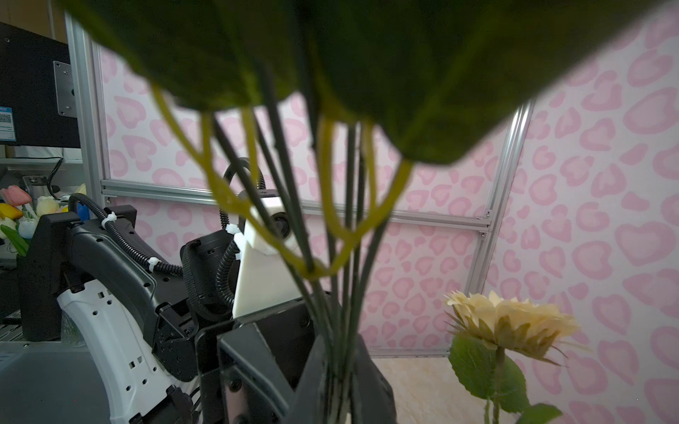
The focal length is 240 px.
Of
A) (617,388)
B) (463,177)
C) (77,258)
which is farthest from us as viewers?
(463,177)

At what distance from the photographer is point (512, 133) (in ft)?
2.143

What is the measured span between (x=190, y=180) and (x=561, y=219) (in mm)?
882

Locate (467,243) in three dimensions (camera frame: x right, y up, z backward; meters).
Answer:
(0.404, -0.090, -0.738)

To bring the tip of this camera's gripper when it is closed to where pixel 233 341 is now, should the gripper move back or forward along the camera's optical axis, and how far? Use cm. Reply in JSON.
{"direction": "forward", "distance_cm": 3.4}

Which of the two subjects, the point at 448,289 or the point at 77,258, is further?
the point at 448,289

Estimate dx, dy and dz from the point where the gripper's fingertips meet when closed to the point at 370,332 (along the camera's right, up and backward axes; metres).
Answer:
(0.107, -0.312, -0.675)

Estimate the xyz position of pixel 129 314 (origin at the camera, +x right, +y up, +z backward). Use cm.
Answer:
(-31.9, -14.6, -36.2)

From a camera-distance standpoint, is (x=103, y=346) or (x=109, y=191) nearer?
(x=103, y=346)

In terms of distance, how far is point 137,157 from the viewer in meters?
0.556

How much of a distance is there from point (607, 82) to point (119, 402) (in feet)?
3.279

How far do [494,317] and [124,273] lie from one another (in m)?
0.384

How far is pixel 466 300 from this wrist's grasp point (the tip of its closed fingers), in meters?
0.162

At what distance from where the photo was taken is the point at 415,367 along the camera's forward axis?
671 millimetres

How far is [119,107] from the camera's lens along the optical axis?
52.8 centimetres

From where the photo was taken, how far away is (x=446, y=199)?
2.279ft

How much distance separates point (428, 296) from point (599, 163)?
20.05 inches

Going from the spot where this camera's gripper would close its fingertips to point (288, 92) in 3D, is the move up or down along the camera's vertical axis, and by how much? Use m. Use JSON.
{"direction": "up", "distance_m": 0.077}

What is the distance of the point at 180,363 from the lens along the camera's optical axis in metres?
0.234

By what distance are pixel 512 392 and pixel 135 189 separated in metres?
0.745

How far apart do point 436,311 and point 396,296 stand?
15.4 cm

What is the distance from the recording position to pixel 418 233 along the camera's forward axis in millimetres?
712

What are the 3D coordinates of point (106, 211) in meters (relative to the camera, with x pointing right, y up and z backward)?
(-0.330, 0.002, -0.339)

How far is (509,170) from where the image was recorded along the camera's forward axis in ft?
2.183

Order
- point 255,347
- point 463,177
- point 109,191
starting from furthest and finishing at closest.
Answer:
point 463,177
point 109,191
point 255,347

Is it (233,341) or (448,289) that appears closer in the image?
(233,341)

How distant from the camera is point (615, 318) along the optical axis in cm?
43.8
